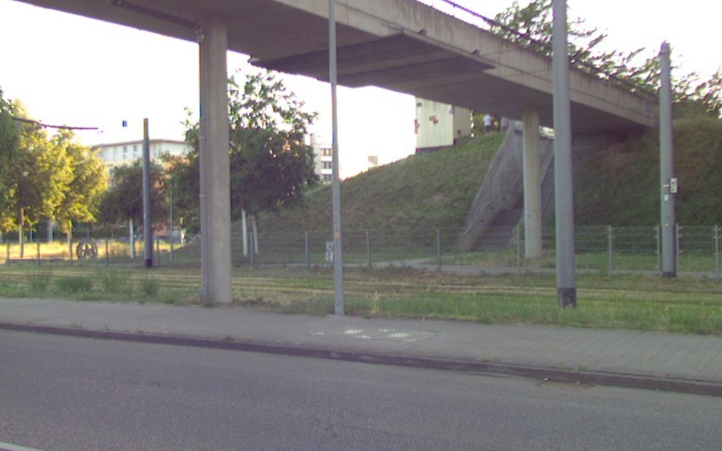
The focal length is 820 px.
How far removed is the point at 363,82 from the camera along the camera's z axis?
982 inches

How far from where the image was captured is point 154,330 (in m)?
13.0

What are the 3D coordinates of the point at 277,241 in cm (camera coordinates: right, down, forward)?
(-449, 83, 4351)

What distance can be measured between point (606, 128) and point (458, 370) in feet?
108

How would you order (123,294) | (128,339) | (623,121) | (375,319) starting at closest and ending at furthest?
1. (128,339)
2. (375,319)
3. (123,294)
4. (623,121)

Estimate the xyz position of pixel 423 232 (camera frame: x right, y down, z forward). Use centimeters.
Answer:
(284, 34, 3985)

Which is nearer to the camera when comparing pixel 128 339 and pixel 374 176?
pixel 128 339

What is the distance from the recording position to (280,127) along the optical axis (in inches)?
1473

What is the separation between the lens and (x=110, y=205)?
1576 inches

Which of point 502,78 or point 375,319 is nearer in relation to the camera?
point 375,319

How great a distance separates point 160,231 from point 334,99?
1051 inches

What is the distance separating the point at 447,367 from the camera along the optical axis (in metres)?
10.0

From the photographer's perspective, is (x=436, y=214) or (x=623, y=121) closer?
(x=623, y=121)

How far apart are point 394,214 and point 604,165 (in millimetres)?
9899

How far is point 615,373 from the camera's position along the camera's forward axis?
30.2 ft

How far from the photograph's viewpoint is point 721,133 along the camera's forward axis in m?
37.7

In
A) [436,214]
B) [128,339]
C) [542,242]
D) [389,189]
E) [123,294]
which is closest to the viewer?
[128,339]

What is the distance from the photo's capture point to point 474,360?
9983mm

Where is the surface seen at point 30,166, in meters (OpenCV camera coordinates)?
(-21.39, -3.69, 50.76)

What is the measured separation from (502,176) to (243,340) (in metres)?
33.0

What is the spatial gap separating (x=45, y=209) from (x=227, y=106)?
3911 cm

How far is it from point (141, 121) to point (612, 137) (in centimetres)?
2314

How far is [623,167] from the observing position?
39.1m
